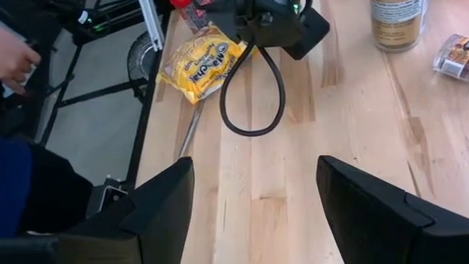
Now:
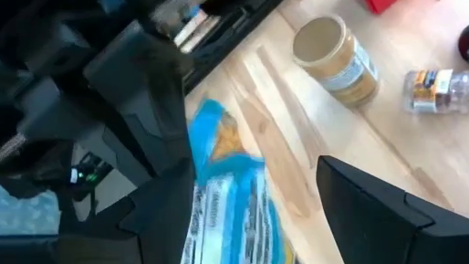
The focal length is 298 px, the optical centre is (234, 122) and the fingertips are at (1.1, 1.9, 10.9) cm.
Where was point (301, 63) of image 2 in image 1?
out of view
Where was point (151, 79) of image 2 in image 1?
out of view
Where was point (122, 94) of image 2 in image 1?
out of view
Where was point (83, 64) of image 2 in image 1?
out of view
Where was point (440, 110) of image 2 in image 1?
[462, 77]
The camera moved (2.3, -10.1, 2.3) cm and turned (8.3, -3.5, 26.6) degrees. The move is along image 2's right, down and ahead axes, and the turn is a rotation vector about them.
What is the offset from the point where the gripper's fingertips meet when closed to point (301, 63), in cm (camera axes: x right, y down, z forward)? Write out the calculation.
Match in image 1: out of view, so can't triangulate
Depth by eye ≈ 29.3 cm
Right of the camera = (x - centre x) · depth / focal length = (301 - 234) · 29.3 / 298 = 6.6 cm
Down from the camera = (y - centre y) · depth / focal length = (63 - 122) · 29.3 / 298 = -5.8 cm
Offset = (right, down, depth) - fingertips = (6.6, -5.8, 29.3) - (1.1, 1.9, 10.9) = (5.5, -7.7, 18.4) cm
Between the fingers? no
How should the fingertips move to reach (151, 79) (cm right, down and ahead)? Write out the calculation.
Match in image 1: out of view, so can't triangulate
Depth by eye ≈ 12.9 cm
Right of the camera = (x - centre x) · depth / focal length = (151 - 234) · 12.9 / 298 = -3.6 cm
Down from the camera = (y - centre y) · depth / focal length = (79 - 122) · 12.9 / 298 = -1.9 cm
Offset = (right, down, depth) - fingertips = (-3.6, -1.9, 12.9) - (1.1, 1.9, 10.9) = (-4.7, -3.8, 2.0) cm
Between the fingers? no
